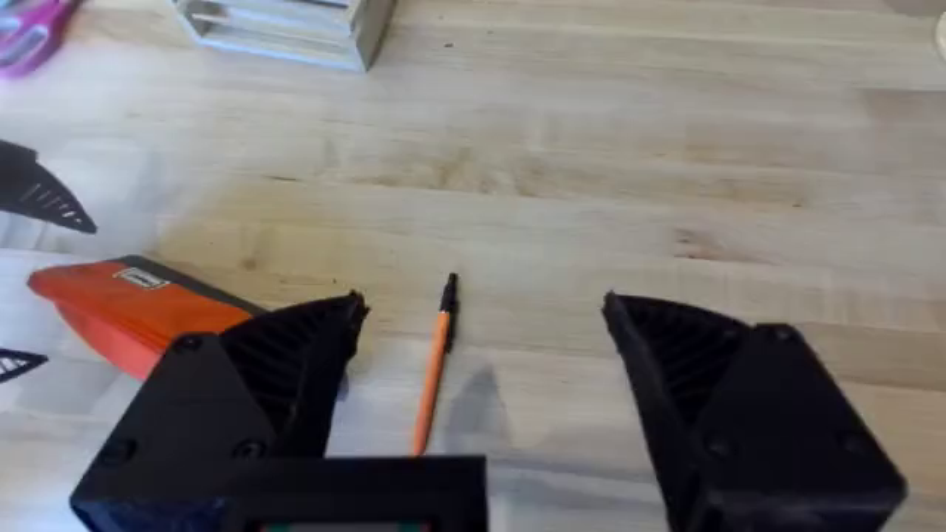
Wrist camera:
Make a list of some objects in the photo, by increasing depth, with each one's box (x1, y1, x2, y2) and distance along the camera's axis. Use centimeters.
- orange pencil case: [28, 256, 266, 380]; 38.3 cm
- orange pen: [412, 273, 458, 457]; 43.6 cm
- white wooden crate: [171, 0, 395, 71]; 50.1 cm

